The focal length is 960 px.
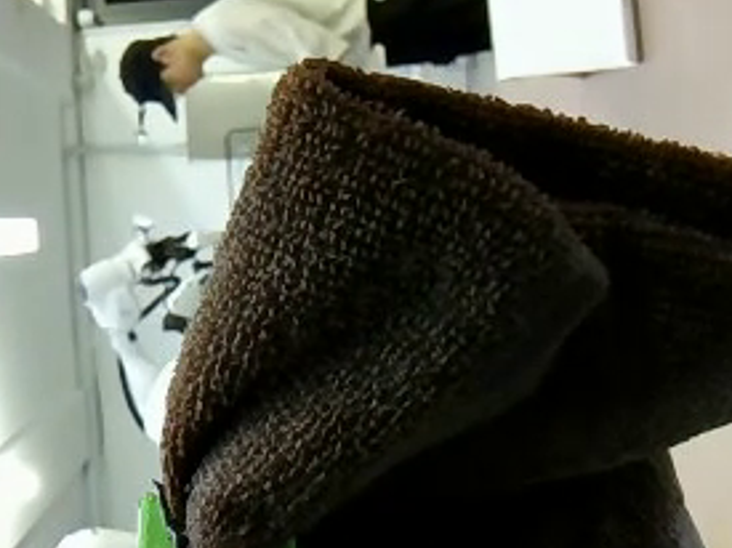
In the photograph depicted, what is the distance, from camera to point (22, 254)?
4.50m

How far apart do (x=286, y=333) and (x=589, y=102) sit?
745 mm

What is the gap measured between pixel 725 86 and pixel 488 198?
494mm

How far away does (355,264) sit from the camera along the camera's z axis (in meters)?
0.11

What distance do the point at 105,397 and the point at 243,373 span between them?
5.55 m

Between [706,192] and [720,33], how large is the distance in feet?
1.57

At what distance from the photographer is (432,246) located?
0.11m

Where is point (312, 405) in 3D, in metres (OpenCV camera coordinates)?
(-0.006, 0.016, 0.117)

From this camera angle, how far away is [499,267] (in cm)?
10.9

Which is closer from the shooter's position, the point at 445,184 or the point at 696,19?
the point at 445,184

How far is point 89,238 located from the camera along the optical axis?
18.019 ft

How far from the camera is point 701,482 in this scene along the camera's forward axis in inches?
24.24

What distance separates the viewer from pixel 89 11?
543.3cm

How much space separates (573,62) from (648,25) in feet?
0.22

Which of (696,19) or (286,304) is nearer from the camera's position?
(286,304)

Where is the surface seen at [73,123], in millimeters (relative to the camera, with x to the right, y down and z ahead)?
(-1660, -867, 5347)

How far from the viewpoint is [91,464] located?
5295mm

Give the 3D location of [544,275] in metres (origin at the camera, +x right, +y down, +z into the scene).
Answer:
(0.020, 0.000, 0.109)

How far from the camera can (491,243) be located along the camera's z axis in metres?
0.11

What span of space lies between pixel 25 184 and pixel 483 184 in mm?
4774
